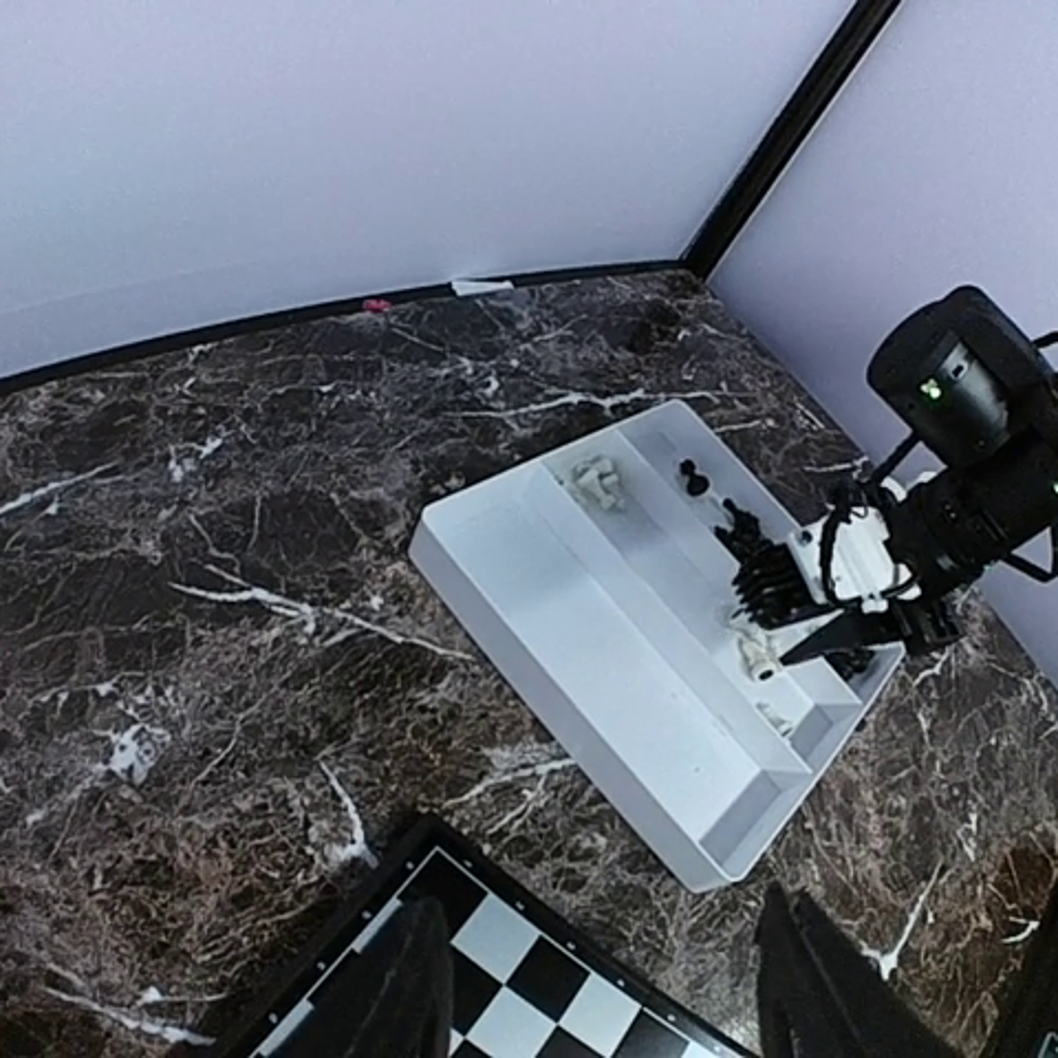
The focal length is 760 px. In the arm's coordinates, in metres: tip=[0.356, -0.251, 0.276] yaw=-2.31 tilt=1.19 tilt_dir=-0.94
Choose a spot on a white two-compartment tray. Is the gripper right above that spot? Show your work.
White two-compartment tray: pixel (594, 605)
Going straight down, the gripper lands at: (337, 1017)
Gap right in the image ≈ 0.121 m
Gap up in the image ≈ 0.258 m
Image right, in the arm's axes = (cos(yaw), sin(yaw)) = (cos(-2.31), sin(-2.31)) = (-0.674, -0.739)
Image up, in the arm's axes = (-sin(yaw), cos(yaw)) = (0.739, -0.674)
Move = gap right × image right + gap up × image up = 0.121 × (-0.674, -0.739) + 0.258 × (0.739, -0.674) = (0.109, -0.263) m
New position = tip + move = (0.356, -0.251) + (0.109, -0.263) = (0.465, -0.514) m
Length of the move = √(0.109² + (-0.263)²) = 0.285 m
Lined up (within 0.02 m)? 0.285 ≥ 0.02, so no
